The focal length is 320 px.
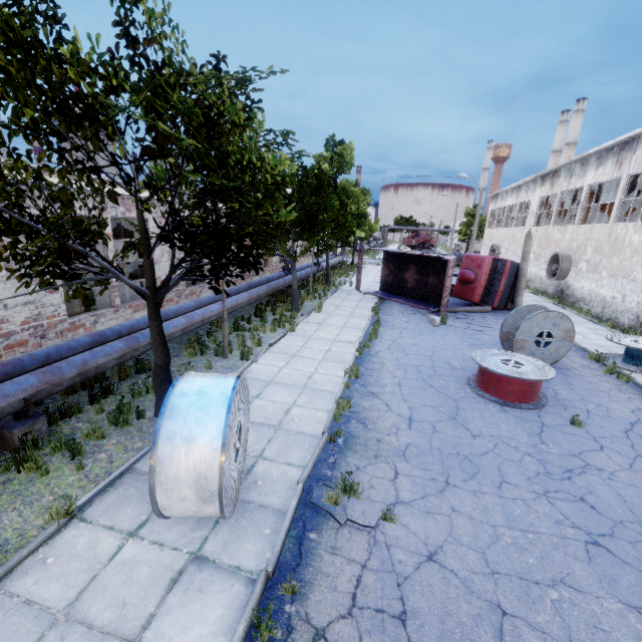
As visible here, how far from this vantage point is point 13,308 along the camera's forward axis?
8.43m

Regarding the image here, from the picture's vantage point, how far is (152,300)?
661 centimetres

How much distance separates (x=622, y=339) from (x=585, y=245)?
12063mm

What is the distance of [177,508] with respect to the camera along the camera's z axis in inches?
162

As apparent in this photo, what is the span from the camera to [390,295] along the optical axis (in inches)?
856

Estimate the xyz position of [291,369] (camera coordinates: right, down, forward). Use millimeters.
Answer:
(-923, 1517, 10008)

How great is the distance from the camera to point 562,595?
13.4 ft

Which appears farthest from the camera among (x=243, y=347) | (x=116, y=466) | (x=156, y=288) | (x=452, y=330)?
(x=452, y=330)

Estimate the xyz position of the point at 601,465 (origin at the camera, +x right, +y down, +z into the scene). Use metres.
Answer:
(5.65, 2.92, 6.47)

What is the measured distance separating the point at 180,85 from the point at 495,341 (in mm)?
13842

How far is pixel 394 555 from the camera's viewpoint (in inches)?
175

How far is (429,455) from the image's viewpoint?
255 inches

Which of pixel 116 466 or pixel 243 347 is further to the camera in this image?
pixel 243 347

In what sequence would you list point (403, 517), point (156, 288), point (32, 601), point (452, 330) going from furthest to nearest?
point (452, 330), point (156, 288), point (403, 517), point (32, 601)

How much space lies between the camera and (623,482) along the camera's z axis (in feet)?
19.9

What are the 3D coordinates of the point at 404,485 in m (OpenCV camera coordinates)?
(1.49, 2.91, 5.70)

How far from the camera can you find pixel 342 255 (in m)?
36.9

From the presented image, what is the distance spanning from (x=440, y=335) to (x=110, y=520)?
12867 millimetres

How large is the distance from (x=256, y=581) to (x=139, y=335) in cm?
676

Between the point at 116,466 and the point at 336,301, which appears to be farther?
the point at 336,301

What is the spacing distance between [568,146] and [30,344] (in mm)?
94695

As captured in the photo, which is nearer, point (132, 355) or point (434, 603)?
point (434, 603)

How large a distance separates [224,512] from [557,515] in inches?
208
